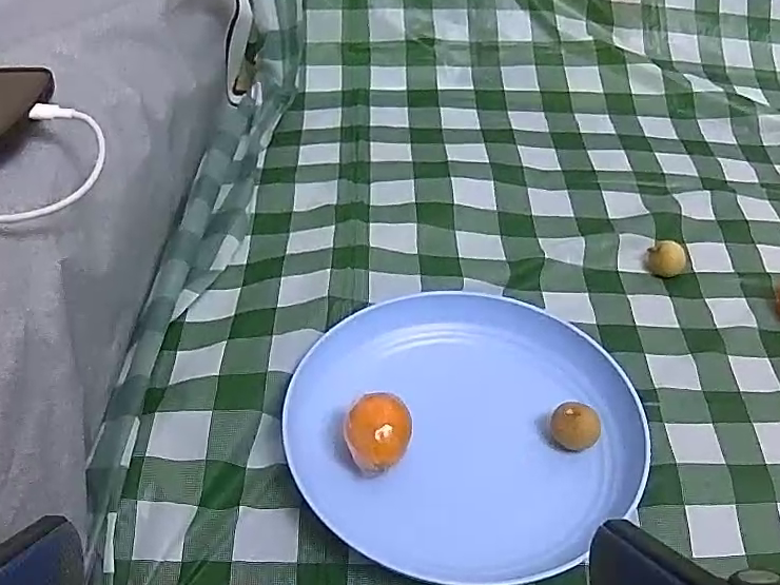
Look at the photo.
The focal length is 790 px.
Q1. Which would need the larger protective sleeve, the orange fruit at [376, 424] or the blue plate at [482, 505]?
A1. the blue plate

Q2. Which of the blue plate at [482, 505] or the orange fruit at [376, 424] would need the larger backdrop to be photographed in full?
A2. the blue plate

